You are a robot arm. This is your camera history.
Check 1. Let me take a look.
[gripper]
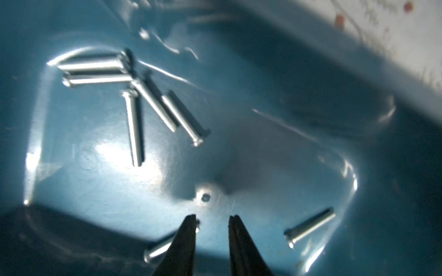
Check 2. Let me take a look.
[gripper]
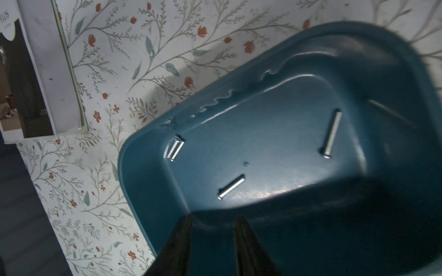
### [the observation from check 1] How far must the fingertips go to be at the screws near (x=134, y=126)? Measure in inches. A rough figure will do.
3

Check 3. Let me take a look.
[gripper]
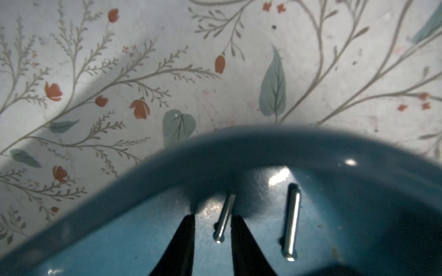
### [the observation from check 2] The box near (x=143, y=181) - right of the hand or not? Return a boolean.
False

